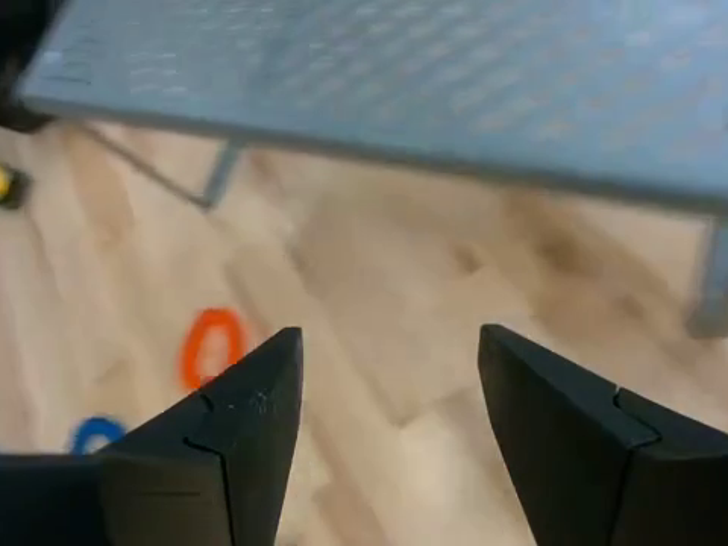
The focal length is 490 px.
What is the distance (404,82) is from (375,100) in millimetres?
11

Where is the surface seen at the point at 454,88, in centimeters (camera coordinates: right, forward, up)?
(2.8, 15.1, 5.7)

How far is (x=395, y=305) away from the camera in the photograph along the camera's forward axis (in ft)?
0.927

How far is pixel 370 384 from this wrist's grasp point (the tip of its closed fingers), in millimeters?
172

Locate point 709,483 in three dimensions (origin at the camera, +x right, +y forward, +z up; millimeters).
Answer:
(35, 49, -21)

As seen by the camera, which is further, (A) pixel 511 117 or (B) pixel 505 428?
(A) pixel 511 117

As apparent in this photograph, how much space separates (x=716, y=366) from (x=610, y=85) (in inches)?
6.09

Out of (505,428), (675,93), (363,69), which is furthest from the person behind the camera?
(363,69)

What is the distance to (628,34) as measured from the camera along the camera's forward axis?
0.455 feet

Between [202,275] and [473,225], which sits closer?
[473,225]

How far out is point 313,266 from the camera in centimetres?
31.3

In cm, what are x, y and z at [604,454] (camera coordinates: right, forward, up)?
(3.2, 6.5, -2.4)

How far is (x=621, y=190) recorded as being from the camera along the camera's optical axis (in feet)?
0.424

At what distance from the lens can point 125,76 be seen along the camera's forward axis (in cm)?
21.2

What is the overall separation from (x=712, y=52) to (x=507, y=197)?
0.494ft

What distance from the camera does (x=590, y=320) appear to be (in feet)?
0.804

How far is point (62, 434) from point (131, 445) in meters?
0.338

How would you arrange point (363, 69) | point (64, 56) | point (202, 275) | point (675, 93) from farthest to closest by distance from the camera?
point (202, 275) → point (64, 56) → point (363, 69) → point (675, 93)

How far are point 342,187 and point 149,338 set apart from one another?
0.167 meters

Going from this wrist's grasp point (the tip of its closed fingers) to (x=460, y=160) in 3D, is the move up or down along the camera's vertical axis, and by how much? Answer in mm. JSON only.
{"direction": "up", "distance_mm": 51}

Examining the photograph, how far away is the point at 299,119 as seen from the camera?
168mm

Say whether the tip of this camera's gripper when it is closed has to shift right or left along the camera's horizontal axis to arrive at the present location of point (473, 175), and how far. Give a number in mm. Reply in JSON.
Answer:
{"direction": "right", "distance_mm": 24}

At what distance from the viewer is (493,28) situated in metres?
0.153

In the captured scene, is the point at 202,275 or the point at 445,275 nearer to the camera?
the point at 445,275

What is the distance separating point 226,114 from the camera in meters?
0.182

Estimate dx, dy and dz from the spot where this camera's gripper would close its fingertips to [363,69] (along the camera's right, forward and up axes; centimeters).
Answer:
(-0.9, 5.5, 8.6)

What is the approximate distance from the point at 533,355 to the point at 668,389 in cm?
17.7
